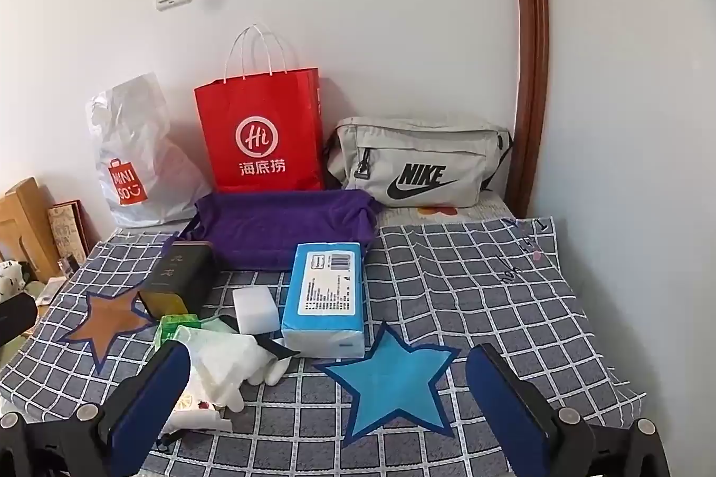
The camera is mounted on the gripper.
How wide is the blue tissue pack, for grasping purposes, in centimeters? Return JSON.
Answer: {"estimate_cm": 8.9}
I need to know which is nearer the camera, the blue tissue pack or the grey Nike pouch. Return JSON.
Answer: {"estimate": "blue tissue pack"}
